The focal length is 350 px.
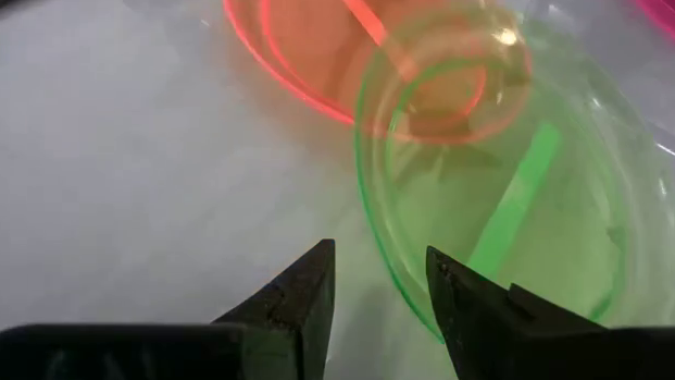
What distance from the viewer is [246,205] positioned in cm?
12.5

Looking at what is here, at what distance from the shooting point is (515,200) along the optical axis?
15.8 centimetres

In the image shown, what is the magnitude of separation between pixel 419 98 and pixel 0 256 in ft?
0.541

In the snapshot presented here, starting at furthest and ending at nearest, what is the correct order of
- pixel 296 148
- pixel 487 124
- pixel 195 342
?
pixel 487 124
pixel 296 148
pixel 195 342

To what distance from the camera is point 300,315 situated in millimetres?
63

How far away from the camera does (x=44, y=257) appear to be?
0.331 feet

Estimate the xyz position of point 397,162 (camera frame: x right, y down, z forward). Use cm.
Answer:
(2.6, -1.2, 15.2)

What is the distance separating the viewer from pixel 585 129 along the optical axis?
0.198m

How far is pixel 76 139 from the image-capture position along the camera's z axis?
0.397 ft

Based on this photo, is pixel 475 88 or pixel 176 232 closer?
pixel 176 232

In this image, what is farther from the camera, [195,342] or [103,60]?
[103,60]

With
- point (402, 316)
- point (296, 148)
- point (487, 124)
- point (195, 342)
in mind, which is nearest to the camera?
point (195, 342)

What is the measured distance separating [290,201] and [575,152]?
6.16 inches

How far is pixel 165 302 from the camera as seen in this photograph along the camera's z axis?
10.3cm

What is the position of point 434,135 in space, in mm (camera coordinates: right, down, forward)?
(45, -25, 163)

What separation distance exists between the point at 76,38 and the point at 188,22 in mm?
45

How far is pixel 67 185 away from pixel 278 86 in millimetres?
87

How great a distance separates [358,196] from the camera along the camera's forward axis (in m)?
0.140

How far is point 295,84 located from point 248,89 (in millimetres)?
21

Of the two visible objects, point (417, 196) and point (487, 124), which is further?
point (487, 124)

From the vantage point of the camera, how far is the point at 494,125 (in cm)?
17.6

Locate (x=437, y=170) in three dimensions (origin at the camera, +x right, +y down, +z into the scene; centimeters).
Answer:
(4.4, -0.9, 15.5)
